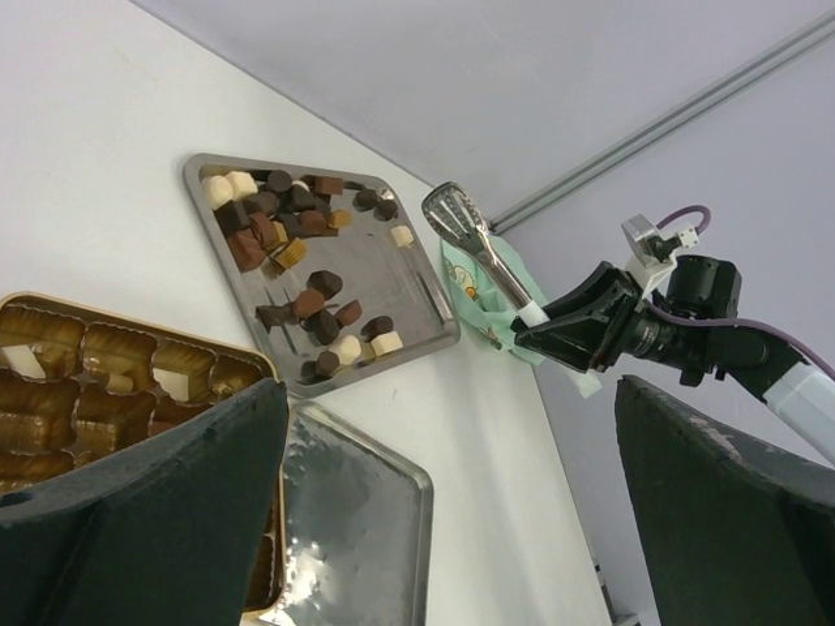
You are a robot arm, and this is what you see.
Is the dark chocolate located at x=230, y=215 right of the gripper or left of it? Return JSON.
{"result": "left"}

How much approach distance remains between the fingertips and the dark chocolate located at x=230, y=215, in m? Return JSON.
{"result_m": 0.323}

